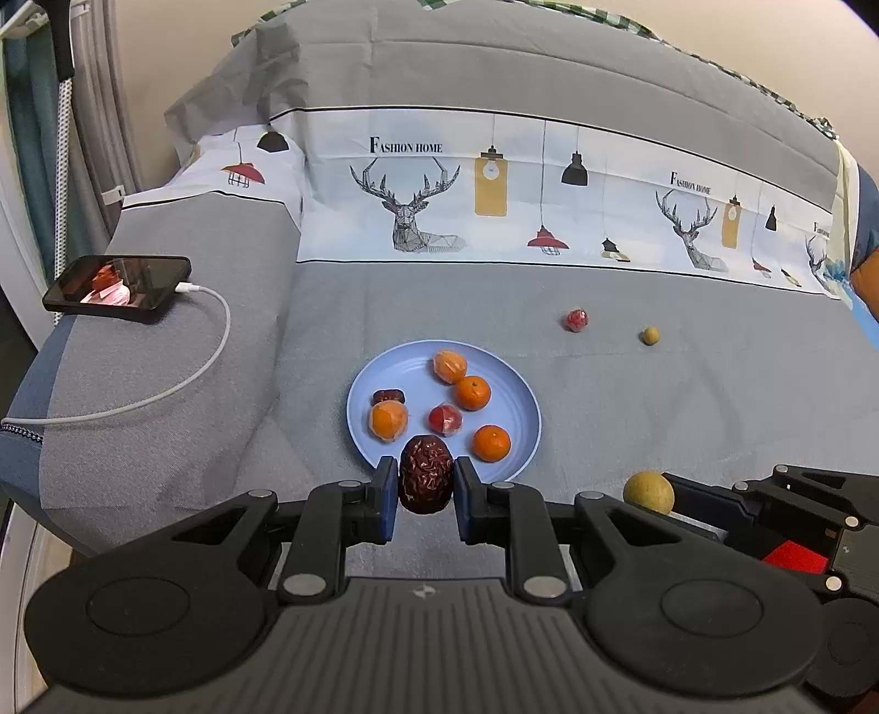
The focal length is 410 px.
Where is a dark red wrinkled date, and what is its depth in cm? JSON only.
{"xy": [426, 459], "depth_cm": 14.3}
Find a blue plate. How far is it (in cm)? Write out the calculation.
Location: (404, 368)
Opposite edges: (348, 395), (541, 421)
Size in the image = √((541 − 348)² + (421 − 395)²) = 195 px
Physical size ≈ 19.7 cm
Distance = focal length × physical size ÷ size in the image = 410 × 19.7 ÷ 195 = 41.4 cm
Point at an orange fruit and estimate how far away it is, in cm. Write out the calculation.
Location: (493, 445)
Opposite edges: (472, 443), (510, 443)
Size in the image = 510 − 472 = 38 px
Physical size ≈ 3.7 cm
Distance = focal length × physical size ÷ size in the image = 410 × 3.7 ÷ 38 = 39.9 cm
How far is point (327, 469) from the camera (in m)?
0.368
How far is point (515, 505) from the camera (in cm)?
9.4
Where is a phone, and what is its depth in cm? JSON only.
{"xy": [108, 286], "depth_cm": 27.4}
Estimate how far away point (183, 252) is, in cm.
34.5
